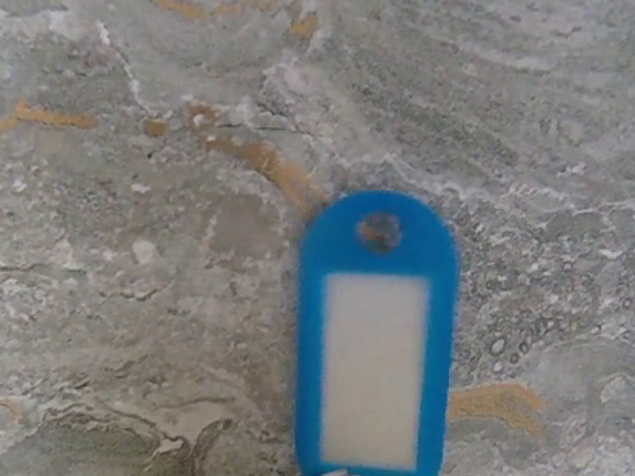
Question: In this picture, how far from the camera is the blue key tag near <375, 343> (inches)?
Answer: Looks like 3.6 in.

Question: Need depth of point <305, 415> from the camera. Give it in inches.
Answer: It's 3.6 in away.

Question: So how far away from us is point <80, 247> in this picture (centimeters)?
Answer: 8.1 cm, roughly.

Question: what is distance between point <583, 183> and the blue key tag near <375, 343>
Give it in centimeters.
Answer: Just about 4.1 cm.

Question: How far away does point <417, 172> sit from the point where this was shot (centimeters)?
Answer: Depth: 9.1 cm.

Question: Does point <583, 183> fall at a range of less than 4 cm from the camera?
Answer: nope

